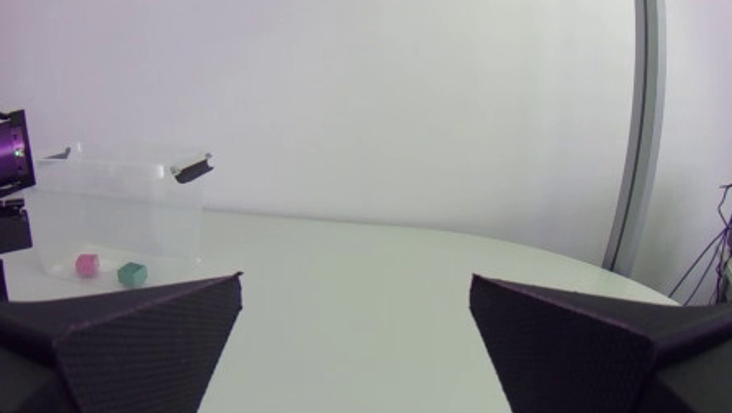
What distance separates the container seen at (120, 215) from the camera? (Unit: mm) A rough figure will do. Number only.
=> 382
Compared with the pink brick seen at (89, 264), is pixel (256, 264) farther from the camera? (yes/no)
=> Yes
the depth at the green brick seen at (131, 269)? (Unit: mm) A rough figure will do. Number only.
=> 421
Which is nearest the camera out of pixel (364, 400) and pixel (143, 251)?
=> pixel (364, 400)
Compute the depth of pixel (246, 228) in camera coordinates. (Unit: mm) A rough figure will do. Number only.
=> 718
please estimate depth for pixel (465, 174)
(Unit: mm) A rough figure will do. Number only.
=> 814
